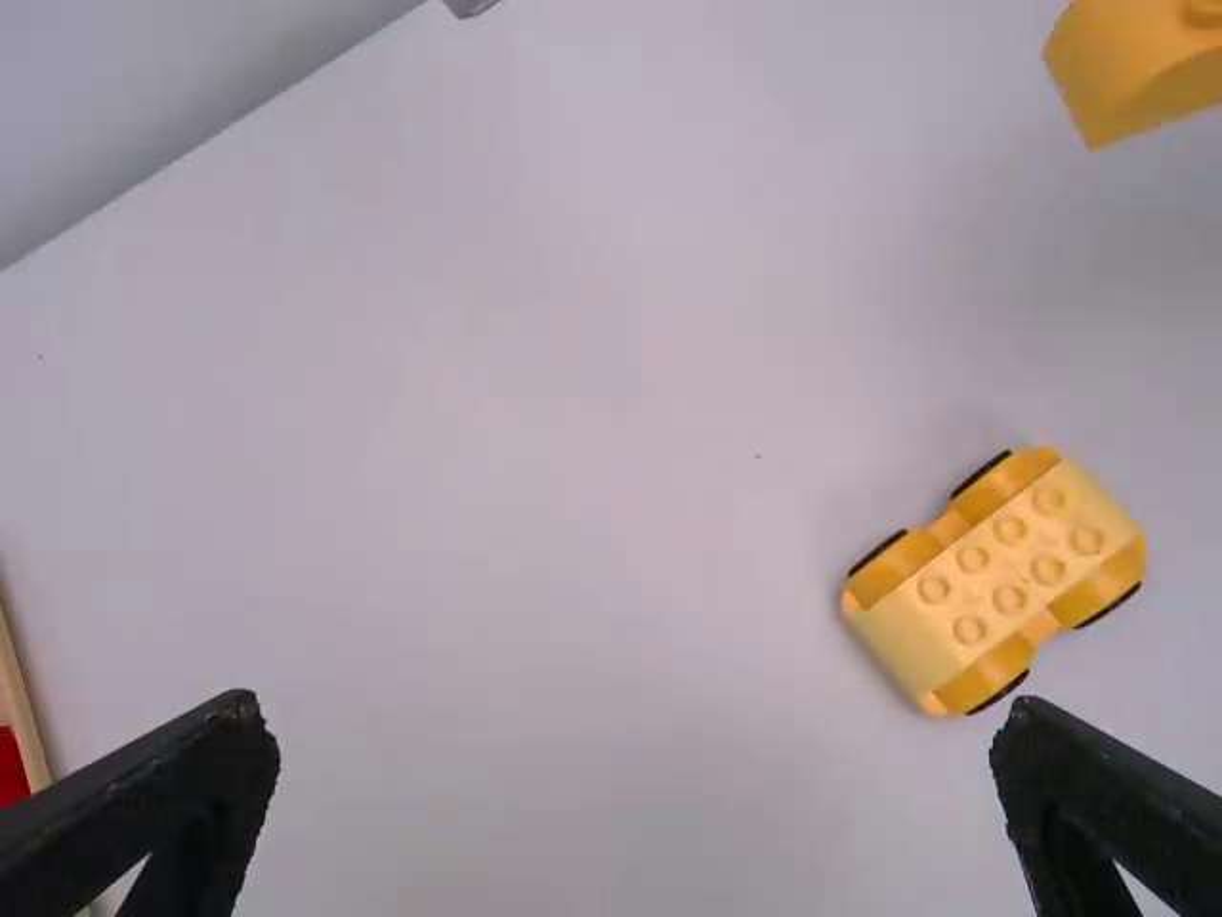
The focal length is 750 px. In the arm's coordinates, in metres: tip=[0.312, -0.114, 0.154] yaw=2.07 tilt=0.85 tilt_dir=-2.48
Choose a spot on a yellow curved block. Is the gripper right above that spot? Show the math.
Yellow curved block: pixel (1135, 65)
Going straight down, the gripper lands at: (727, 754)
Offset right in the picture ≈ 0.102 m
Offset up in the picture ≈ 0.131 m
Picture right, in the arm's axes = (cos(yaw), sin(yaw)) = (cos(2.07), sin(2.07)) = (-0.479, 0.878)
Picture up, in the arm's axes = (-sin(yaw), cos(yaw)) = (-0.878, -0.479)
Move = offset right × picture right + offset up × picture up = 0.102 × (-0.479, 0.878) + 0.131 × (-0.878, -0.479) = (-0.164, 0.027) m
Goal = tip + move = (0.312, -0.114) + (-0.164, 0.027) = (0.148, -0.087) m
Distance to move = √((-0.164)² + 0.027²) = 0.166 m
Lined up (within 0.02 m)? 0.166 ≥ 0.02, so no
